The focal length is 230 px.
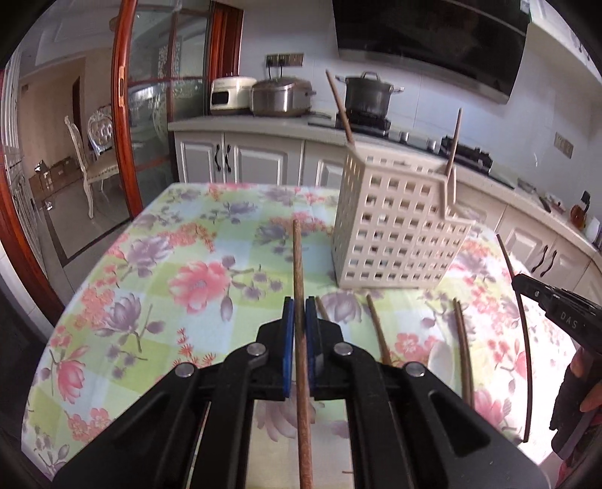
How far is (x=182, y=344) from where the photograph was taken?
18.6 cm

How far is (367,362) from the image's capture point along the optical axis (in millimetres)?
71

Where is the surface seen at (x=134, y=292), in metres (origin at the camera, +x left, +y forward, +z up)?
(0.199, 0.225, -0.054)

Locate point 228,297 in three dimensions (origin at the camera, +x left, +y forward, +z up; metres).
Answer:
(0.077, 0.241, -0.054)

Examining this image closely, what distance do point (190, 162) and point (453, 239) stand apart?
1.19 m

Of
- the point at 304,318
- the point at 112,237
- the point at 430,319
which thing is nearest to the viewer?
the point at 304,318

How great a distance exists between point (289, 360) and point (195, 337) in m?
0.16

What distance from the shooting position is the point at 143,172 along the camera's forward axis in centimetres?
109.0

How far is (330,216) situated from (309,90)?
3.092 feet

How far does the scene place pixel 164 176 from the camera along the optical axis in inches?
49.57

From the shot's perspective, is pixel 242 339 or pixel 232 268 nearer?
pixel 242 339

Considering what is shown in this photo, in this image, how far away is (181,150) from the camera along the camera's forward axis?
103.5 centimetres

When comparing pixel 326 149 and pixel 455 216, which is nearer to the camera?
pixel 455 216

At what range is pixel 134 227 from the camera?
33.1cm

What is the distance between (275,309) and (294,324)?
0.13 metres

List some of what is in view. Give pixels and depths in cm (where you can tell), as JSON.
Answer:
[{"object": "brown wooden chopstick", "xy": [298, 263]}, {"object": "chair", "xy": [94, 165]}, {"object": "white perforated utensil basket", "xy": [398, 233], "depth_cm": 21.6}]

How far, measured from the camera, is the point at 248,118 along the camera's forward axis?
91.5cm

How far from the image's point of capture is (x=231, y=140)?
88.2 centimetres
